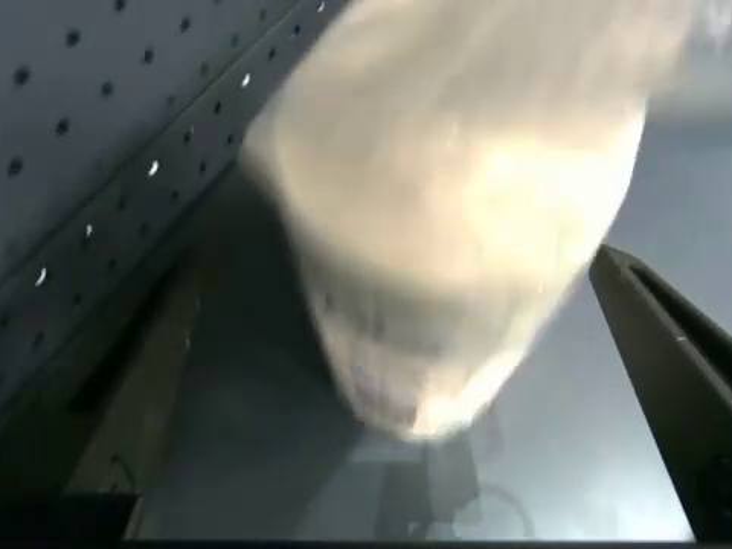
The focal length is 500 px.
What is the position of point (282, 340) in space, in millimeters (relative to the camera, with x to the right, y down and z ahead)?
(-39, 31, 232)

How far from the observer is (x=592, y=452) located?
19.2 cm

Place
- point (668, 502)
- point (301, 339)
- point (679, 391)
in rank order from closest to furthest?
point (679, 391), point (668, 502), point (301, 339)

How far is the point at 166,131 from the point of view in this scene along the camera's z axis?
9.39 inches

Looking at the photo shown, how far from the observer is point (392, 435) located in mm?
205

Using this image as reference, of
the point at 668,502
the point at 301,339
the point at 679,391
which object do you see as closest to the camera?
the point at 679,391

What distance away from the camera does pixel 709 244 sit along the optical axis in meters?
0.22

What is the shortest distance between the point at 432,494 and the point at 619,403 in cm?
8.5

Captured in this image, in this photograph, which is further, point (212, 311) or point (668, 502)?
point (212, 311)

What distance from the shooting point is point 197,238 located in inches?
10.33

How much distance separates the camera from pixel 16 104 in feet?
0.58

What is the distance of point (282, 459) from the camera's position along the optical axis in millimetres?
204

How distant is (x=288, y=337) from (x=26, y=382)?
0.12 metres

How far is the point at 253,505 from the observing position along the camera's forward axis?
7.74 inches

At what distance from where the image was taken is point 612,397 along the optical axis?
20.4 cm

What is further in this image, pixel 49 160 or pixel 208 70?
pixel 208 70

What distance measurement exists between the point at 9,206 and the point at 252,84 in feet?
0.45

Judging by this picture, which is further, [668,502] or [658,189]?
[658,189]

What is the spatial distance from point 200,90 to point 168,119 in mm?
23

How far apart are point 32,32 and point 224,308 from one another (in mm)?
131

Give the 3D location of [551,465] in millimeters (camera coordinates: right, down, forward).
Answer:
(71, 74, 191)

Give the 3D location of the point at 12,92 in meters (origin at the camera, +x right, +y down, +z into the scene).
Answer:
(-0.125, -0.064, 0.176)
